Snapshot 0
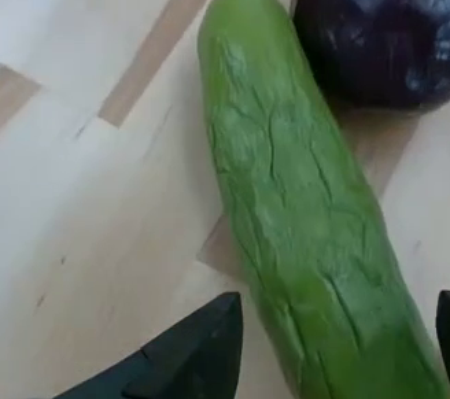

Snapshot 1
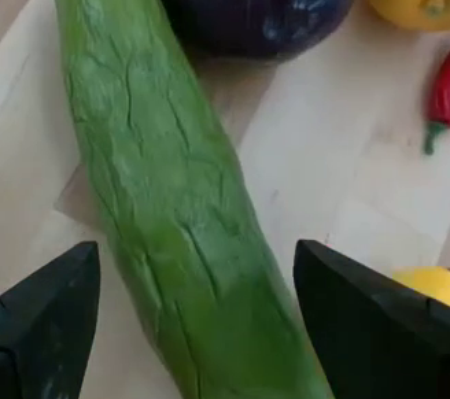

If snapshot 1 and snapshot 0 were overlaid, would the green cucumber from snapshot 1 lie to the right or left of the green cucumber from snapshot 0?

left

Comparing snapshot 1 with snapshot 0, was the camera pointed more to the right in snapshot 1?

yes

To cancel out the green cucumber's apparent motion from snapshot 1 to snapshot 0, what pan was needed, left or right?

right

